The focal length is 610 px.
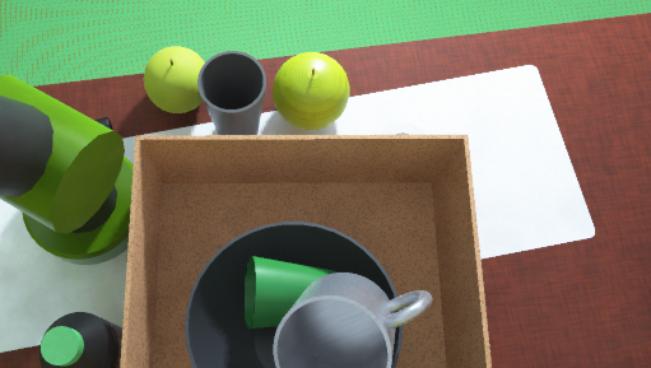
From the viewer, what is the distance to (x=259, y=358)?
0.569 meters

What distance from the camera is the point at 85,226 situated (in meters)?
0.578

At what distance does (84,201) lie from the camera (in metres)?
0.497

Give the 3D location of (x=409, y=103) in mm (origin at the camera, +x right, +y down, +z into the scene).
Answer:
(93, -90, 711)

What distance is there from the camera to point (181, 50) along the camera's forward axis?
2.111 feet

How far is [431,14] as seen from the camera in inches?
65.01

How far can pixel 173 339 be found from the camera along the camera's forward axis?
59.8 cm

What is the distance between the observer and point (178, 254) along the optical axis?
628 millimetres

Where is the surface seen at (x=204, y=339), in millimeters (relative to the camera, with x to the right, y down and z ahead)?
(-109, 140, 539)

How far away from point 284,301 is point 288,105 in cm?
21.1

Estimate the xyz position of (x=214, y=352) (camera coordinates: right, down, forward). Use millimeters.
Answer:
(-101, 153, 545)

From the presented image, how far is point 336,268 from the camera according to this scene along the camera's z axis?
0.587 m

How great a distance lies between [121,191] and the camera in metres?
0.612
